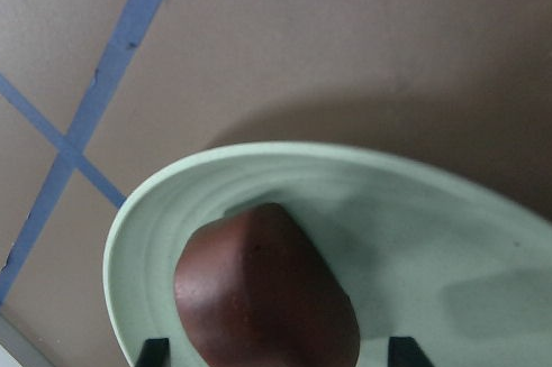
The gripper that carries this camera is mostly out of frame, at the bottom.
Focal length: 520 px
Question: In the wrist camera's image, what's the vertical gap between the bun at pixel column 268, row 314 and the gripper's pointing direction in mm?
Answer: 20 mm up

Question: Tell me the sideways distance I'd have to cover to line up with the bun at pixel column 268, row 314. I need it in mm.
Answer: 4 mm left

